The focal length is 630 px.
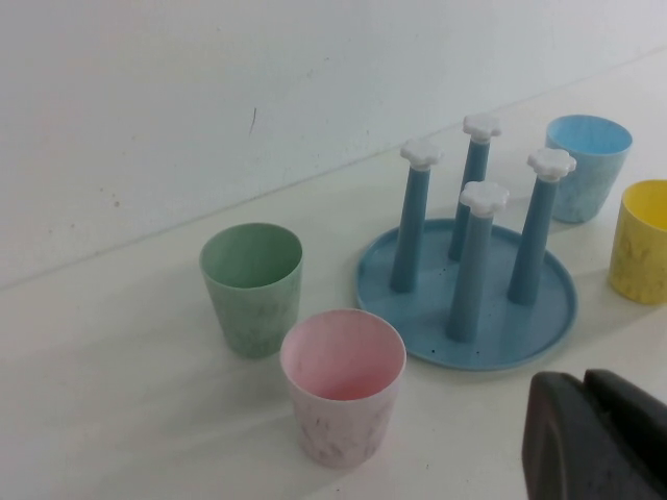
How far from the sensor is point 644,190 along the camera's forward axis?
534 mm

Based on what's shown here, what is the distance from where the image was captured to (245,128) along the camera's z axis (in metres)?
0.627

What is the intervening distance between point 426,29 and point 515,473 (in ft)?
1.557

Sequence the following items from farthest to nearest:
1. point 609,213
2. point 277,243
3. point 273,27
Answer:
point 609,213 → point 273,27 → point 277,243

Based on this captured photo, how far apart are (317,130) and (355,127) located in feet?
0.174

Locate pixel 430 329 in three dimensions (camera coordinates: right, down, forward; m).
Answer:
(0.084, 0.059, 0.525)

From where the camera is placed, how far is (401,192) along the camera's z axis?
0.690m

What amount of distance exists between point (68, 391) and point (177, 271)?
0.494 ft

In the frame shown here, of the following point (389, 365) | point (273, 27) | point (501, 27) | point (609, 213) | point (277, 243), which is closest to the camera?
point (389, 365)

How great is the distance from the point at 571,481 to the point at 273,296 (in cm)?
38.2

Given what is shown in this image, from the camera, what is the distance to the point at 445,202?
67.6cm

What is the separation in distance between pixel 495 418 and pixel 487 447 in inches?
1.04

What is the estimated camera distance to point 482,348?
1.664 feet

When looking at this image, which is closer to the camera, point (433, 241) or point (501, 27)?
point (433, 241)

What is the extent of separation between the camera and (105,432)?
454 mm

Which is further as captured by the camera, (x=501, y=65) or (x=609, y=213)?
(x=501, y=65)

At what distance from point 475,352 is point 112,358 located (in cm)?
29.1

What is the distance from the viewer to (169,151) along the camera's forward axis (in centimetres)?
59.5

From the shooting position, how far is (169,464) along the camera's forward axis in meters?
0.434

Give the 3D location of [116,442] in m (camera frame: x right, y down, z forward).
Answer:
(-0.151, 0.130, 0.448)

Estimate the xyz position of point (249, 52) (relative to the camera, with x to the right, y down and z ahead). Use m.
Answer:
(-0.074, -0.190, 0.583)

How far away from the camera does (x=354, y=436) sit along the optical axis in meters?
0.394

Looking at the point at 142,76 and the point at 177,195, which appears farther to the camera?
the point at 177,195
